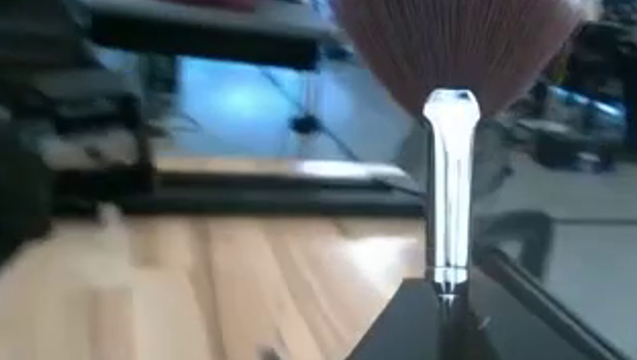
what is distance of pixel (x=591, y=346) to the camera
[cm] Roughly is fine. ~44 centimeters
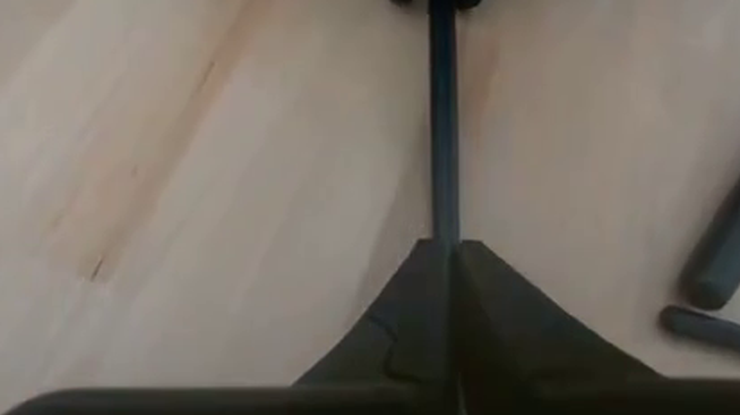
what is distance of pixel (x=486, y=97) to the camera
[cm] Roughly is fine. ~13 centimeters
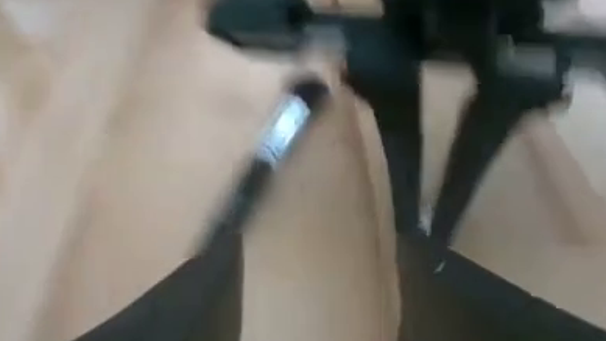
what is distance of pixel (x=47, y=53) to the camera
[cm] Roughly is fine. ~34 centimeters
